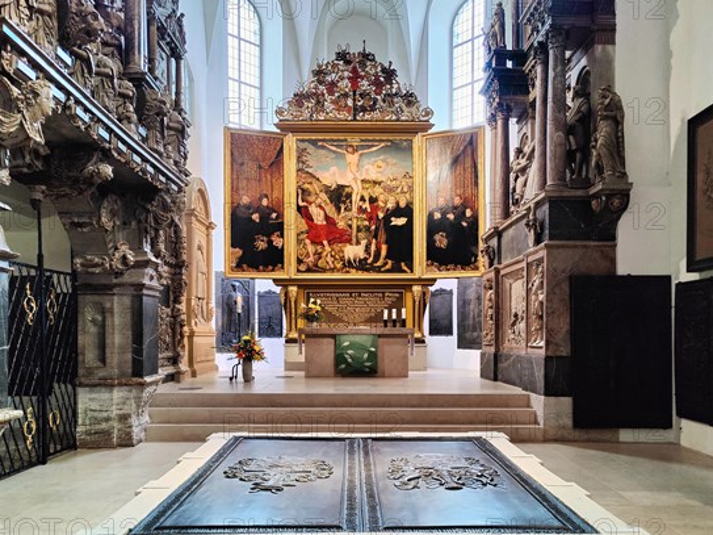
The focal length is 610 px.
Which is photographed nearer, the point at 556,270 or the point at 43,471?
the point at 43,471

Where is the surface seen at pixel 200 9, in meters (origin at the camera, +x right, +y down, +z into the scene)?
(-4.62, -7.61, 17.83)

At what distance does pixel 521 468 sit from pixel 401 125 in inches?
494

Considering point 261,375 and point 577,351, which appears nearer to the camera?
point 577,351

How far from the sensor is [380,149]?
16.2m

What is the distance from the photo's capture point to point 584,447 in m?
8.58

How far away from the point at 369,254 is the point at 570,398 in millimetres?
7899

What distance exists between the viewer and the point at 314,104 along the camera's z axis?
53.1 ft

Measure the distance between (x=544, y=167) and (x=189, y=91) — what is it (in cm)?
1103

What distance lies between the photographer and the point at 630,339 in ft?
29.5

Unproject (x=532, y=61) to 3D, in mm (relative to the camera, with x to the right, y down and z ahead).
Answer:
(3466, -4063, 11943)

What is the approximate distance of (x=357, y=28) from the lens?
83.1 feet

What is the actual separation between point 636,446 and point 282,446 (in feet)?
18.6

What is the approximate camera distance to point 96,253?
29.2ft

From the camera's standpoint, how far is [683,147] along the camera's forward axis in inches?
351

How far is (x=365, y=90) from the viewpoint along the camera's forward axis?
641 inches

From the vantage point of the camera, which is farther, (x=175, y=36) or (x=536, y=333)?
(x=175, y=36)

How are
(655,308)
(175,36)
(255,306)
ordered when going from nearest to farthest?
(655,308) → (175,36) → (255,306)

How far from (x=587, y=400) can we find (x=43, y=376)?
7.66 m

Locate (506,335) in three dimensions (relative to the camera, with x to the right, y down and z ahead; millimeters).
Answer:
(2964, 1352, 12020)

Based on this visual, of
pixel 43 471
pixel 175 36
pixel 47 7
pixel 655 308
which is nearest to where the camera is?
pixel 47 7

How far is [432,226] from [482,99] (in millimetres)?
6952

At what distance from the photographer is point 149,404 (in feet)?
31.5
